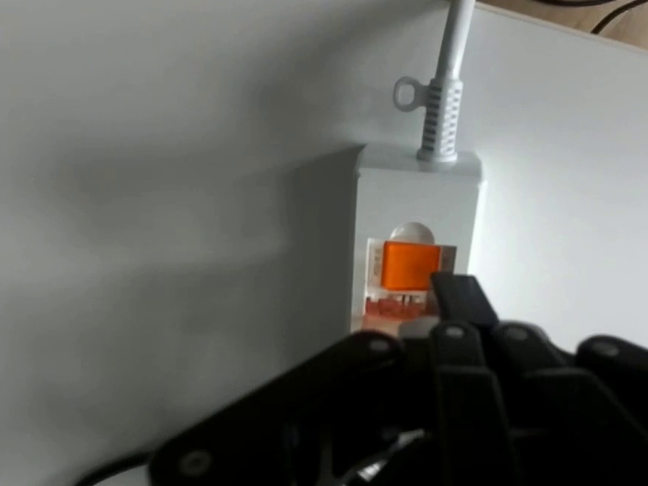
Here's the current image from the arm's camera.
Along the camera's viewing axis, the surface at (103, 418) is 0.329 m out.
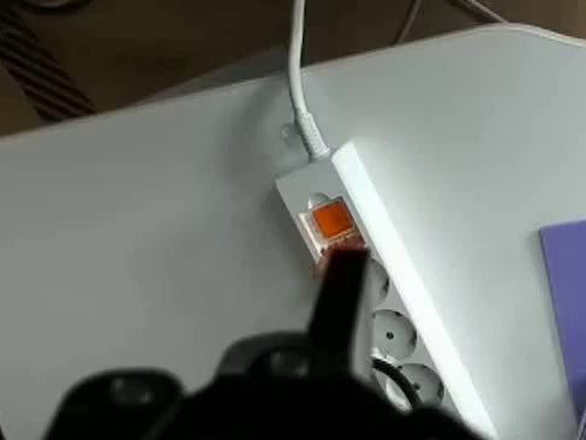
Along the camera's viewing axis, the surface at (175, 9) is 1.446 m out.
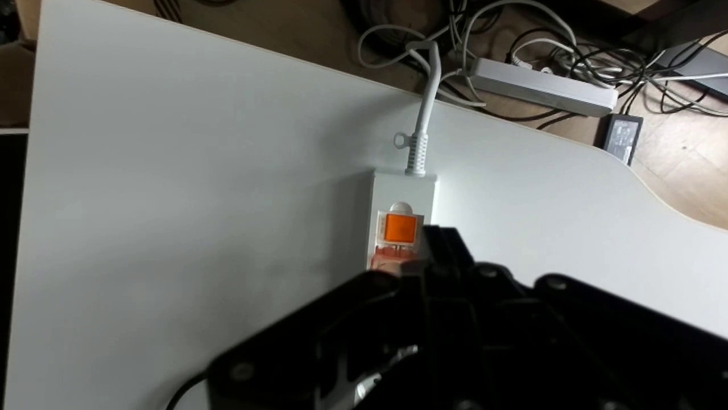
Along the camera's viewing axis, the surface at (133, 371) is 0.415 m out.
